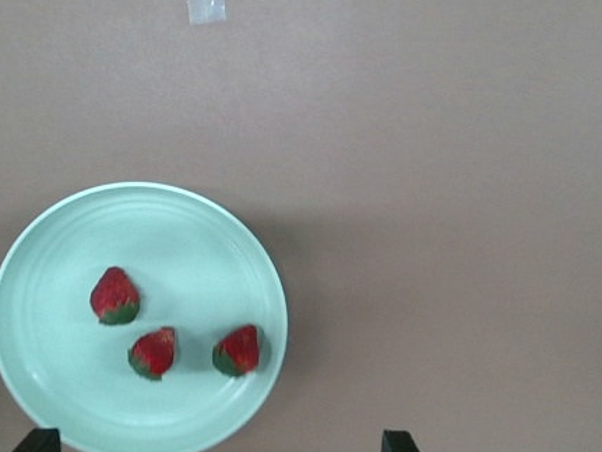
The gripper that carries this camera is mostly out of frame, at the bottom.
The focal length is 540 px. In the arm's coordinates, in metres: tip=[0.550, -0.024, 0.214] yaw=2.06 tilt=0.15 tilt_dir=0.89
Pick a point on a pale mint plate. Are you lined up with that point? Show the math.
Pale mint plate: pixel (204, 276)
Spot straight below the gripper: (223, 256)
Offset right in the picture ≈ -0.014 m
Offset up in the picture ≈ -0.014 m
Picture right, in the arm's axes = (cos(yaw), sin(yaw)) = (cos(2.06), sin(2.06)) = (-0.470, 0.883)
Picture up, in the arm's axes = (-sin(yaw), cos(yaw)) = (-0.883, -0.470)
Move = offset right × picture right + offset up × picture up = -0.014 × (-0.470, 0.883) + (-0.014) × (-0.883, -0.470) = (0.019, -0.006) m
New position = tip + move = (0.550, -0.024) + (0.019, -0.006) = (0.569, -0.030) m
Length of the move = √(0.019² + (-0.006)²) = 0.01992 m
Lined up (within 0.02 m)? 0.01992 < 0.02, so yes
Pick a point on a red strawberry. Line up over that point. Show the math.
Red strawberry: pixel (115, 294)
Spot straight below the gripper: (223, 256)
Offset right in the picture ≈ -0.072 m
Offset up in the picture ≈ -0.016 m
Picture right, in the arm's axes = (cos(yaw), sin(yaw)) = (cos(2.06), sin(2.06)) = (-0.470, 0.883)
Picture up, in the arm's axes = (-sin(yaw), cos(yaw)) = (-0.883, -0.470)
Move = offset right × picture right + offset up × picture up = -0.072 × (-0.470, 0.883) + (-0.016) × (-0.883, -0.470) = (0.048, -0.056) m
New position = tip + move = (0.550, -0.024) + (0.048, -0.056) = (0.598, -0.080) m
Length of the move = √(0.048² + (-0.056)²) = 0.074 m
Already lined up (within 0.02 m)? 0.074 ≥ 0.02, so no
